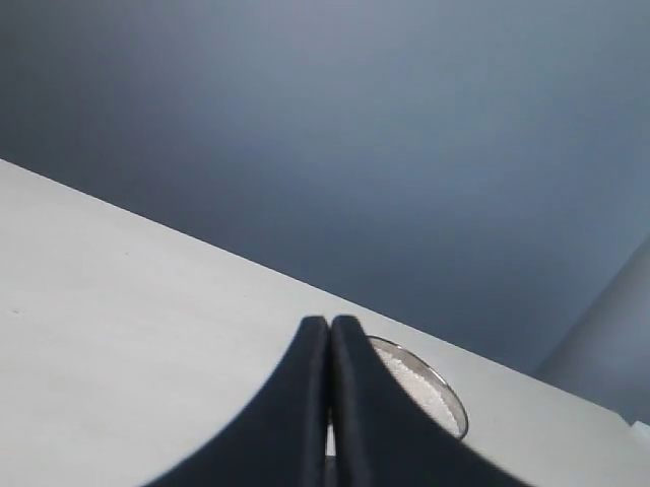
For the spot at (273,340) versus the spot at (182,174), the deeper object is the spot at (182,174).
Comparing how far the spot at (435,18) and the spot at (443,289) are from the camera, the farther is the spot at (443,289).
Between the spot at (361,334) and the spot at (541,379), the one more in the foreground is the spot at (361,334).
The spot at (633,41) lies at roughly 100.0 cm from the camera.
